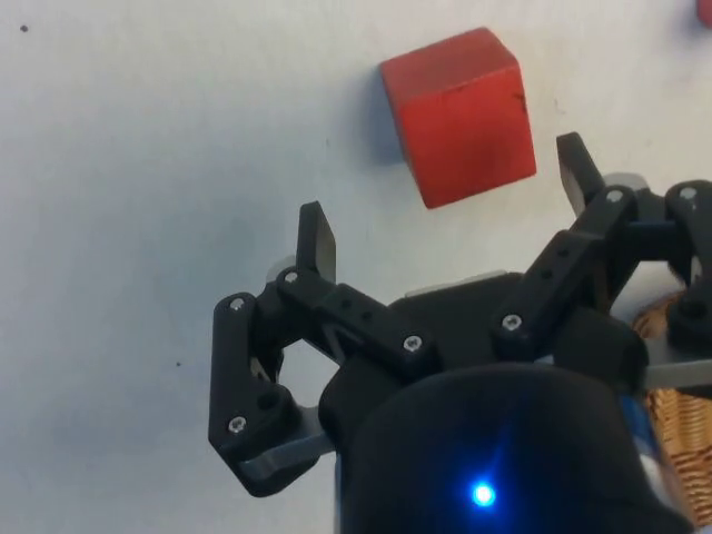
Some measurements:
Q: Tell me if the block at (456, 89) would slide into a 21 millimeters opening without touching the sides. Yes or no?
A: no
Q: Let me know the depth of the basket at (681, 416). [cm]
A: 43.7 centimeters
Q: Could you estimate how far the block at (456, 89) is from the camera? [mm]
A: 256 millimeters
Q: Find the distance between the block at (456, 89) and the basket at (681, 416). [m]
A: 0.295 meters
